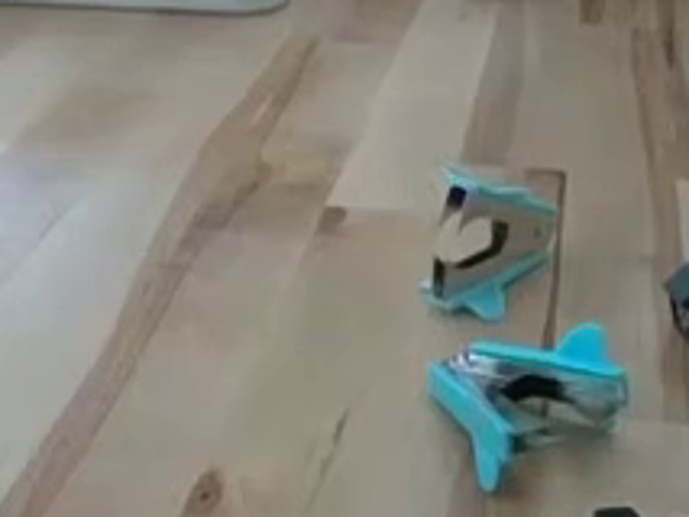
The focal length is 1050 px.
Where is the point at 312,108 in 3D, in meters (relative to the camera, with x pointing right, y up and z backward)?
(-0.010, 0.057, -0.424)

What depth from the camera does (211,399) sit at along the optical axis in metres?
0.262

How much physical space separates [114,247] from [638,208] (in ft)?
0.541

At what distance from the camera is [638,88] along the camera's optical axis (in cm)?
44.0

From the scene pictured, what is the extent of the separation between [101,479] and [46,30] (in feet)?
1.018

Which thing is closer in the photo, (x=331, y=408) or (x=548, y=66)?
(x=331, y=408)

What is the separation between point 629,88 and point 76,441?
285 millimetres

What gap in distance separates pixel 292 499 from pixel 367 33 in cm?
31.1

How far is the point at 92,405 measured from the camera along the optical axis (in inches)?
10.29

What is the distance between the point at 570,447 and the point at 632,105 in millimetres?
223

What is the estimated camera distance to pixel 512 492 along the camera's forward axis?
226mm

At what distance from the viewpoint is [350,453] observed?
24.2 centimetres

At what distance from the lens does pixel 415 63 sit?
0.466 meters

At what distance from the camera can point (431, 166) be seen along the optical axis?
0.375m

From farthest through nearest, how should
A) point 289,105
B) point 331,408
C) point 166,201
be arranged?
point 289,105 → point 166,201 → point 331,408

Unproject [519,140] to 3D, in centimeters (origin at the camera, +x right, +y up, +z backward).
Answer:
(6.6, 4.4, -39.5)

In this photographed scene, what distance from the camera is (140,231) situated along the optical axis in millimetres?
338

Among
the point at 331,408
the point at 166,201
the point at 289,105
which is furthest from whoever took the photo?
the point at 289,105

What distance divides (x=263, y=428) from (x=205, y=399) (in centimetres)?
1.8

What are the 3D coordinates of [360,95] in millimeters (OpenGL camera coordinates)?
(8, 64, -433)

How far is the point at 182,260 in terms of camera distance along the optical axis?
0.321 metres
